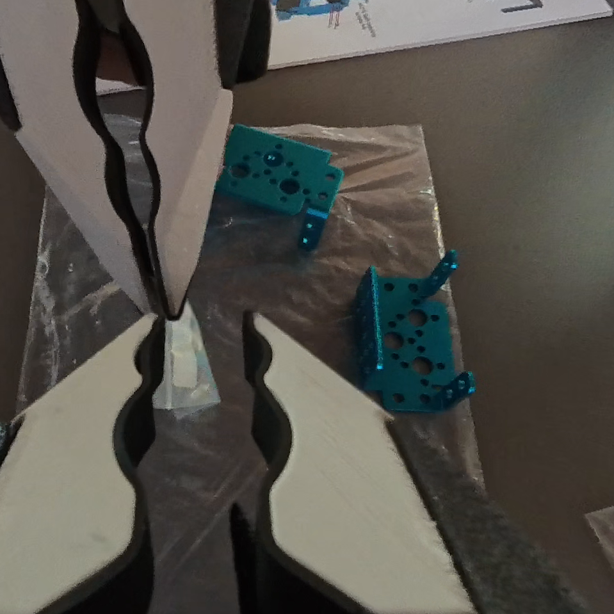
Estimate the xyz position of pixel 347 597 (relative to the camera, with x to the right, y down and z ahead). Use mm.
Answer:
(5, 37, 63)

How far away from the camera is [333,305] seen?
22.4cm

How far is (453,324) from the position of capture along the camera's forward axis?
0.229 m

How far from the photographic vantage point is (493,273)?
0.244 metres

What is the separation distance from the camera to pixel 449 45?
1.010 feet

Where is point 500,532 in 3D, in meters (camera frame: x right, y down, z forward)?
(0.027, 0.033, 0.076)

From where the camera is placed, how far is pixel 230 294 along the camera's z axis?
21.7 centimetres

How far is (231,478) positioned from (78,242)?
12.2 cm

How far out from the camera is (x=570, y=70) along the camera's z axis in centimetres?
31.1

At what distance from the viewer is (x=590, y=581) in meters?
0.189

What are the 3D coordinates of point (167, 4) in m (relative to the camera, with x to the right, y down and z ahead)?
(-0.038, -0.077, 0.140)

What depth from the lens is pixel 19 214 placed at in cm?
21.8

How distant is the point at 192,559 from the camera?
16.6 cm
